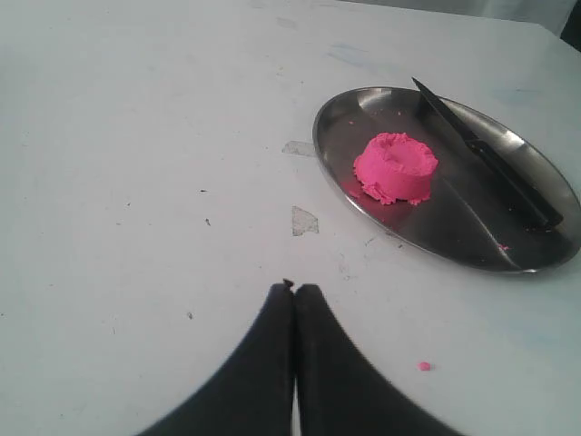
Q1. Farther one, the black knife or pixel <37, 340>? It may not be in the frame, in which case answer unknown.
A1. The black knife

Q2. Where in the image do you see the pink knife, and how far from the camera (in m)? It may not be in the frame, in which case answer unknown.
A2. unknown

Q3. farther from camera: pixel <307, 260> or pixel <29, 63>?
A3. Pixel <29, 63>

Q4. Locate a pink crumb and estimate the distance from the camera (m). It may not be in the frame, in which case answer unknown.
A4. <422, 365>, 0.271 meters

